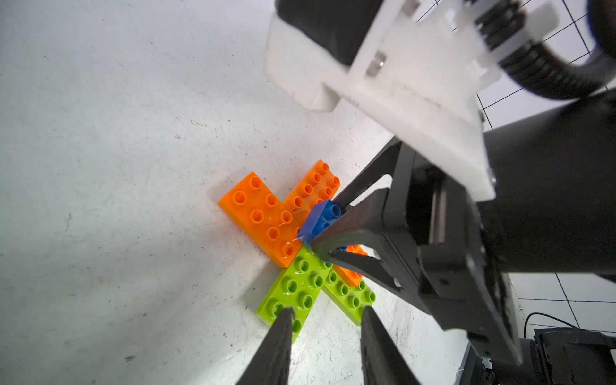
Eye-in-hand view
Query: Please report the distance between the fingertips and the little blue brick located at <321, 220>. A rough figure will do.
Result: 6 centimetres
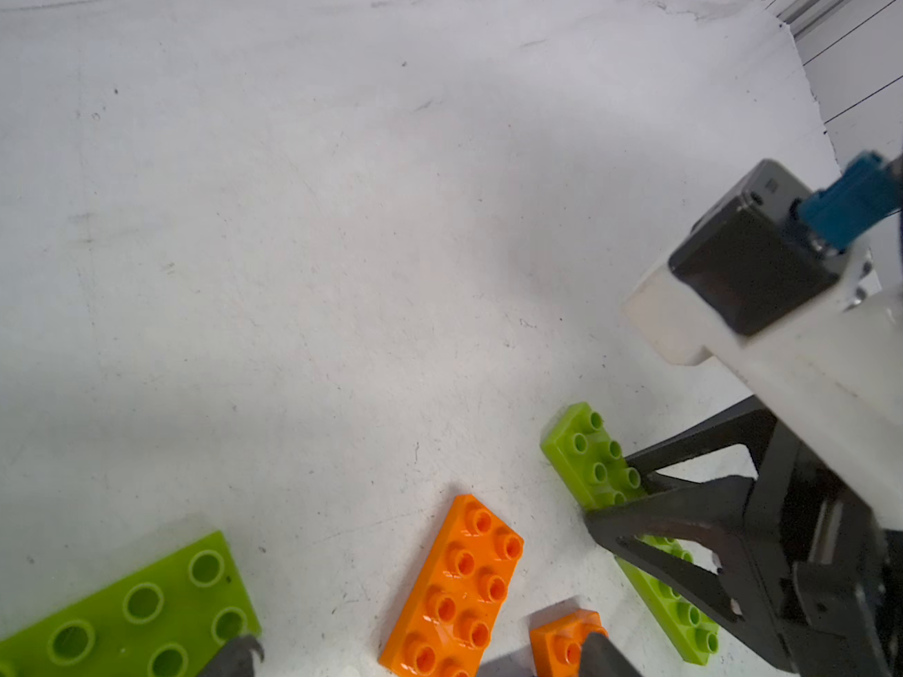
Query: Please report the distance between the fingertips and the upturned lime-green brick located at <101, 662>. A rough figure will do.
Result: 7 centimetres
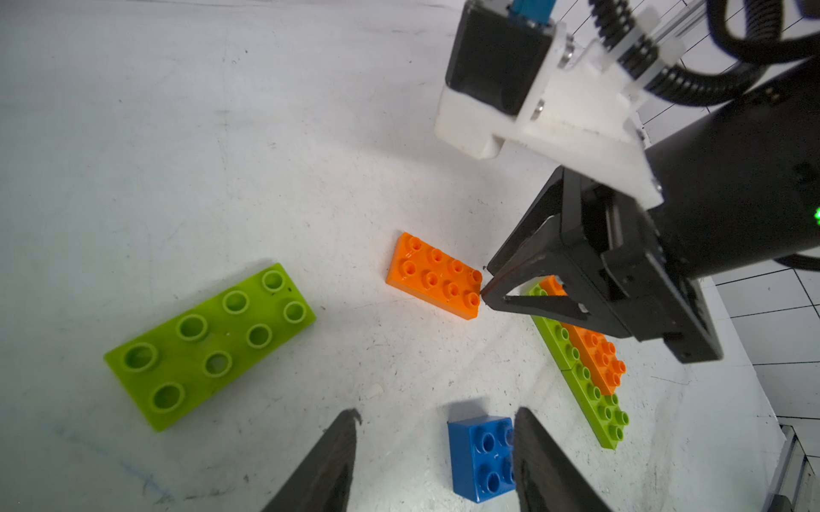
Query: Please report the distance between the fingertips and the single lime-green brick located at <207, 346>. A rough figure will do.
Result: 8 centimetres
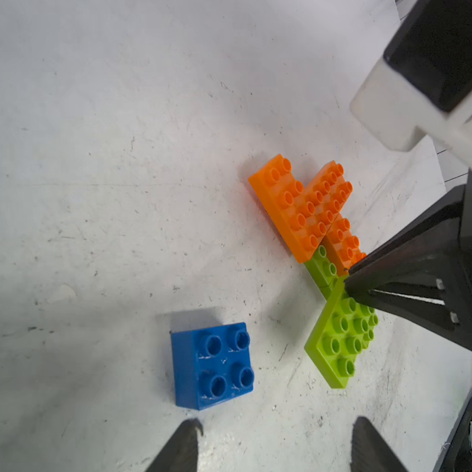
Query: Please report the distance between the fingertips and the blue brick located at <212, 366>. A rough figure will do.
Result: 4 centimetres
